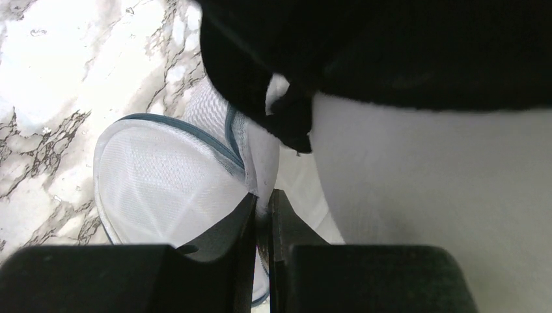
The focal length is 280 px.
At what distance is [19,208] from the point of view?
0.23m

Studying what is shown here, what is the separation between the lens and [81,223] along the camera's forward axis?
0.776ft

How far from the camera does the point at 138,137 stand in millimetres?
172

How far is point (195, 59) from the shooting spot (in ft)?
0.89

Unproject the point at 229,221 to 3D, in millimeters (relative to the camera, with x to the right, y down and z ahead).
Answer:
(-17, 21, 97)

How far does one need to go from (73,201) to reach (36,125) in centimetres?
7.2

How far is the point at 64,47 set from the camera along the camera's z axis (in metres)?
0.25

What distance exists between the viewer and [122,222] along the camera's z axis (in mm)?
206

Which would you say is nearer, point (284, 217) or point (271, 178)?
point (284, 217)

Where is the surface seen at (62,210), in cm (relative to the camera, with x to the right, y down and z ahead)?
(-18.2, 4.3, 23.5)

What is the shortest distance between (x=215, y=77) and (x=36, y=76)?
23.6 centimetres

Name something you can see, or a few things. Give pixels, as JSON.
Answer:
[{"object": "bra", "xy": [423, 195]}]

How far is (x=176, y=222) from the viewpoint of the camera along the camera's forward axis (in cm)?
17.7

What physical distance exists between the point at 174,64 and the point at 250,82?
197 mm

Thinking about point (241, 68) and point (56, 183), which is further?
point (56, 183)

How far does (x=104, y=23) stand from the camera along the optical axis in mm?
258

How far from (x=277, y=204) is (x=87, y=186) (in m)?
0.21

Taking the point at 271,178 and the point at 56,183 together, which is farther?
the point at 56,183
